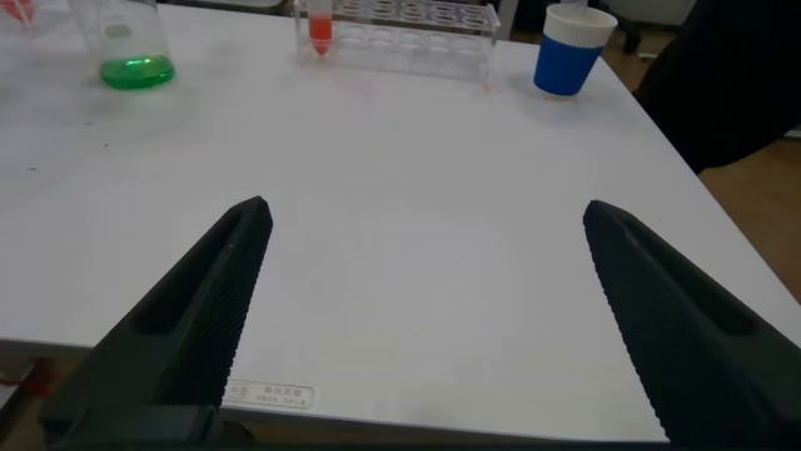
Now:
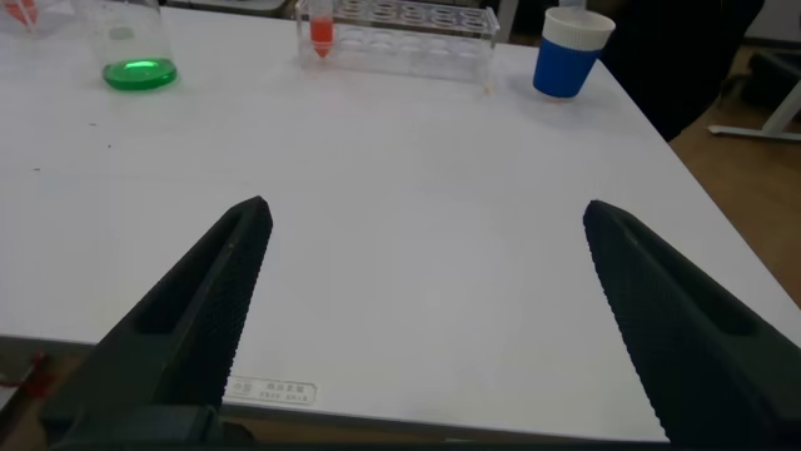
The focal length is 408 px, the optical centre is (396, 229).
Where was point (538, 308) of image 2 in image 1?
[539, 309]
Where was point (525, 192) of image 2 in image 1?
[525, 191]
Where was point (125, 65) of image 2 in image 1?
[123, 63]
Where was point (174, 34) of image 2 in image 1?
[172, 32]
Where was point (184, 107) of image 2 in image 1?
[182, 105]
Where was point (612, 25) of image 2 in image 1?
[614, 22]
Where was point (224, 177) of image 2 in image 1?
[222, 176]
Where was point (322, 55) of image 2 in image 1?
[321, 53]
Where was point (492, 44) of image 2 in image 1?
[493, 41]
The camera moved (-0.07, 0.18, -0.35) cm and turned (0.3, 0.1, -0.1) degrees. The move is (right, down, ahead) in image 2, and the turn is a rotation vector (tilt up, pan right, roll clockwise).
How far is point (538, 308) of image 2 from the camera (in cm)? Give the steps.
Match in image 1: (539, 309)
Lens distortion: small
With the camera's turn undone = (539, 309) rotated by (-0.3, -0.1, 0.1) degrees = (538, 311)
Parallax in y = 311 - 308 = 3 px, too small to triangulate
Depth ≈ 27.8 cm
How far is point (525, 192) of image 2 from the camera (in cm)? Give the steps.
Match in image 1: (525, 191)
Lens distortion: small
With the camera's turn undone = (525, 191) rotated by (-0.3, -0.1, 0.1) degrees = (524, 193)
Parallax in x = 524 - 525 = -1 px, too small to triangulate
Depth ≈ 37.1 cm
